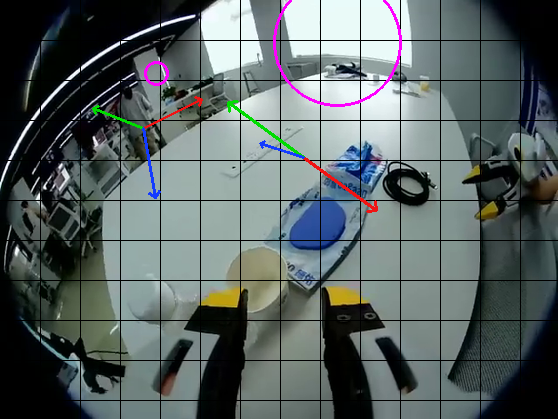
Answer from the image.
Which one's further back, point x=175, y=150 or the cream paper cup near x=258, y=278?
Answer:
Point x=175, y=150, I'd say.
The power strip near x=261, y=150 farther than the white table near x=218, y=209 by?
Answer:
It's 5.1 in farther away.
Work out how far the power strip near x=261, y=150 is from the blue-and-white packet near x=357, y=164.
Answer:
Close to 10.6 in.
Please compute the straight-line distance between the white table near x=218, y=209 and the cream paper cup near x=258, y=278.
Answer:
Straight line: 7.8 in.
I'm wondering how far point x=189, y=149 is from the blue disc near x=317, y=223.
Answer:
Around 23.1 in.
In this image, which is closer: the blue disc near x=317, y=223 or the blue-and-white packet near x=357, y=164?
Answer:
The blue disc is the nearer one.
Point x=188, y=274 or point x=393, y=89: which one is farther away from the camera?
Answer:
Point x=393, y=89, I'd say.
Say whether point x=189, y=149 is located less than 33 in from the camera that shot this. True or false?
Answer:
true
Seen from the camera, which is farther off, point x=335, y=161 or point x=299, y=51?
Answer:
Point x=299, y=51 is further away.
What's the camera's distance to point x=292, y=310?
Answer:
Around 8.6 in.
